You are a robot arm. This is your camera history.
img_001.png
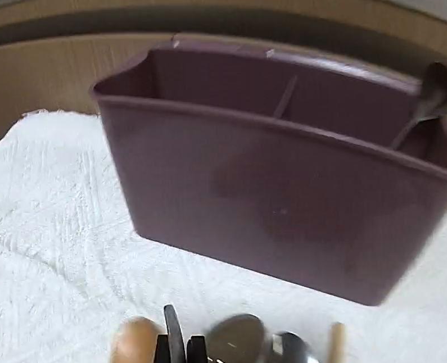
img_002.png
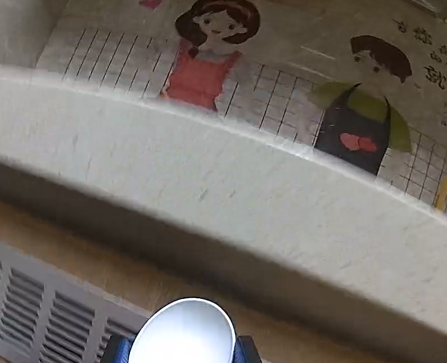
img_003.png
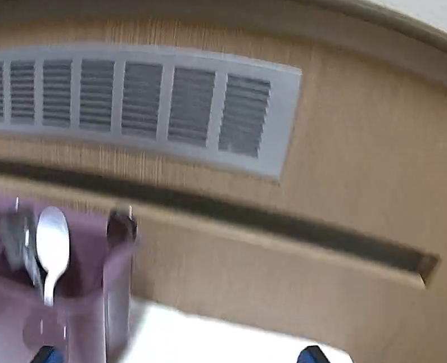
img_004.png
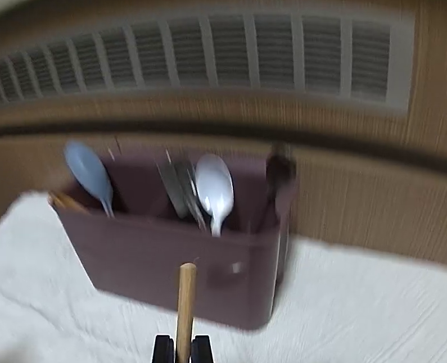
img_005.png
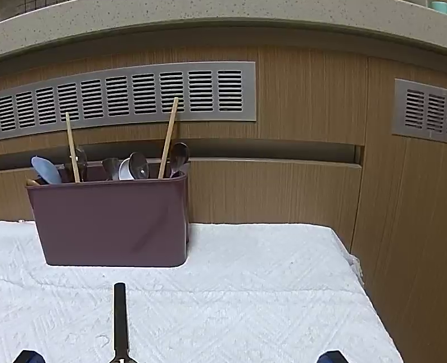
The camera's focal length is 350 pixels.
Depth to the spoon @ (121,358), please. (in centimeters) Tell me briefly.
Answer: Roughly 23.9 centimetres from the viewpoint.
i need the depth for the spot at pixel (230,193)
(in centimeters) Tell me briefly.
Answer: The camera is 48.8 centimetres from the spot at pixel (230,193).
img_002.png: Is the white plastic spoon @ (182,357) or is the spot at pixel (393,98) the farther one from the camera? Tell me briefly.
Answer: The spot at pixel (393,98), by depth.
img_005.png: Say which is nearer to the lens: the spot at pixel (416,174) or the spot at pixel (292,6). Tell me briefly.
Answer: The spot at pixel (292,6) is in front.
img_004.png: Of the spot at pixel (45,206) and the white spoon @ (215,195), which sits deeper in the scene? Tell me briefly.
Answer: I think the spot at pixel (45,206).
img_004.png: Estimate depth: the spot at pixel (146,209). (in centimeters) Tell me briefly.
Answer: Close to 32.2 centimetres.
